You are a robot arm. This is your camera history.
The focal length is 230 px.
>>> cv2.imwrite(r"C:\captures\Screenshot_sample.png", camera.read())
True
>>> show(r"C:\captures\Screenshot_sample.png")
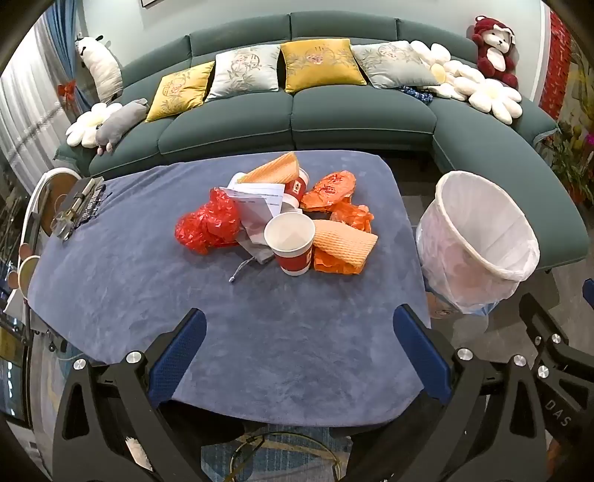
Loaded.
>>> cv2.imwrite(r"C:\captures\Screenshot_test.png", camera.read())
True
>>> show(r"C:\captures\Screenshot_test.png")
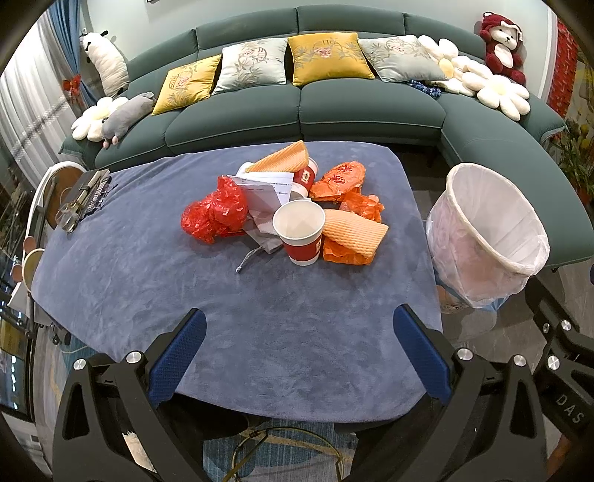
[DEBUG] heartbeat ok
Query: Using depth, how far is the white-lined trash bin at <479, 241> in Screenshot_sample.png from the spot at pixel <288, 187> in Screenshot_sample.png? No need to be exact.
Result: ~18 in
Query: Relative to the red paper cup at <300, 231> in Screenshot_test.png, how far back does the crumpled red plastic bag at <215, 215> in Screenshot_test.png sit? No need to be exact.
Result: ~2 in
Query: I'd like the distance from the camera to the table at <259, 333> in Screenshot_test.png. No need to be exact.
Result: ~12 in
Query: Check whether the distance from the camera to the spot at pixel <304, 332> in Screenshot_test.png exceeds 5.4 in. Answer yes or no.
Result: yes
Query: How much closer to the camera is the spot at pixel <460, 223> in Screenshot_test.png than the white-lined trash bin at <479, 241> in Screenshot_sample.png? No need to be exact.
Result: 6 in
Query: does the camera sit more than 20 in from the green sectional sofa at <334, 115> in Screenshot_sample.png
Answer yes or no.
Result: yes
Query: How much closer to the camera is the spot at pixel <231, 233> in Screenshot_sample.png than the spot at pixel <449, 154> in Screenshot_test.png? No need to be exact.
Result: 17 in
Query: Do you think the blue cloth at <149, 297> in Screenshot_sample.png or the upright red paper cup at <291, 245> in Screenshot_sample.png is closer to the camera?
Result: the upright red paper cup
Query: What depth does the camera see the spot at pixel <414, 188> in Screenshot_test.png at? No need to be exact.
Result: ~40 in
